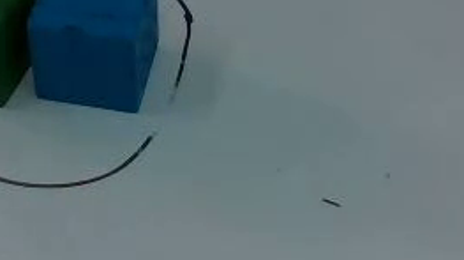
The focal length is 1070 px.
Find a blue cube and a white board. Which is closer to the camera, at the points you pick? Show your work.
Blue cube: pixel (94, 18), depth: about 47.4 cm
White board: pixel (420, 22), depth: about 54.5 cm
Depths: 47.4 < 54.5
Closer: blue cube
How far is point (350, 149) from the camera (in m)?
0.49
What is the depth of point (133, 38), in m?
0.47
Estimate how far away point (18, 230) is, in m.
0.47
